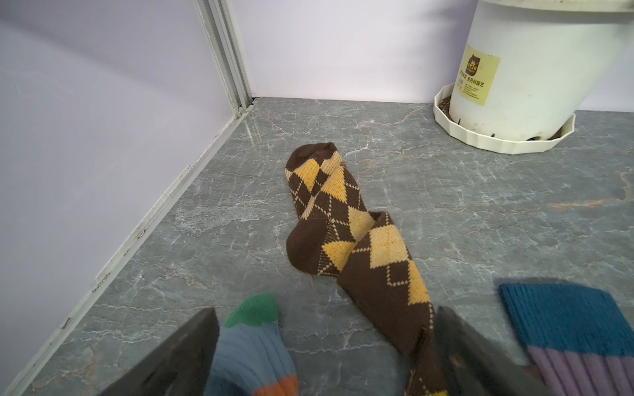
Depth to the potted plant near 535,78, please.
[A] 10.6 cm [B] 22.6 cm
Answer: B
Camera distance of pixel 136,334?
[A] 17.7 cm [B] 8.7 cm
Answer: A
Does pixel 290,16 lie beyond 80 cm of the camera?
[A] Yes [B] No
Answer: B
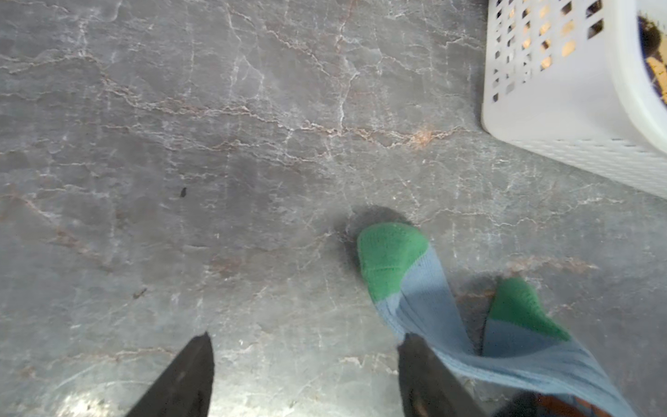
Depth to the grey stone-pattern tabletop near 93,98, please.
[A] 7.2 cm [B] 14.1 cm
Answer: B
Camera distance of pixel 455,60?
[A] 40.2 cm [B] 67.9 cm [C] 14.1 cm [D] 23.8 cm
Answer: D
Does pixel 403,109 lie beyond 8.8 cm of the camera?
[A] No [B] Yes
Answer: B
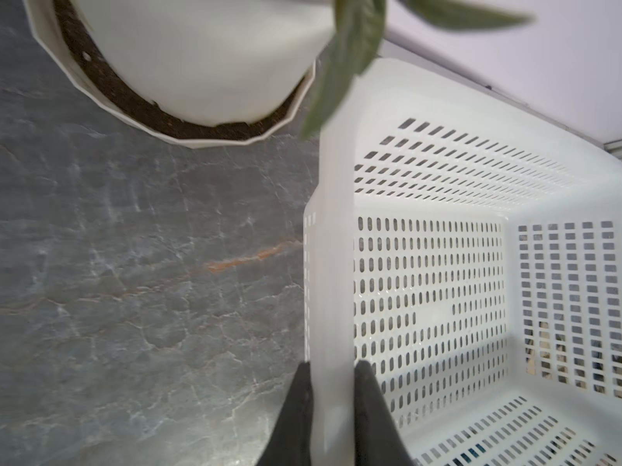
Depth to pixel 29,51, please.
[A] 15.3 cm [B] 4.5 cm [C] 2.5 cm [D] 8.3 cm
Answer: A
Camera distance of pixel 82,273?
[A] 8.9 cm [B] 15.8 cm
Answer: B
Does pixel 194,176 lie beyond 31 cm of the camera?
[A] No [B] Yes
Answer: A
